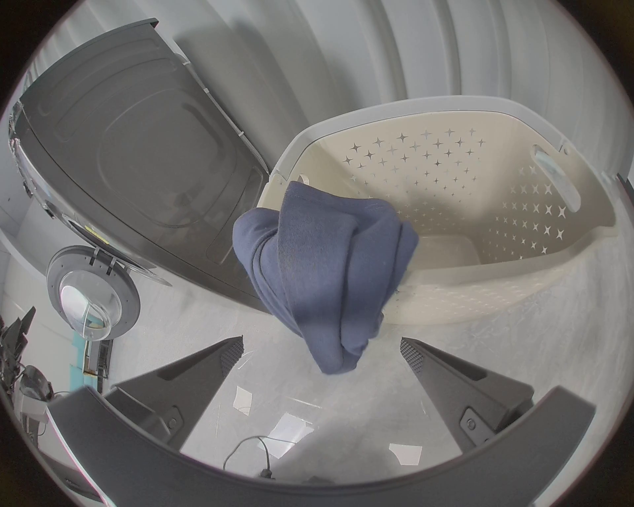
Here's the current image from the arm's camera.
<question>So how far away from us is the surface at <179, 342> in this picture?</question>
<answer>0.644m</answer>
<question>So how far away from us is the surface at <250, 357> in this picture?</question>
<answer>0.472m</answer>
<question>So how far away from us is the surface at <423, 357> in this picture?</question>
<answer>0.073m</answer>
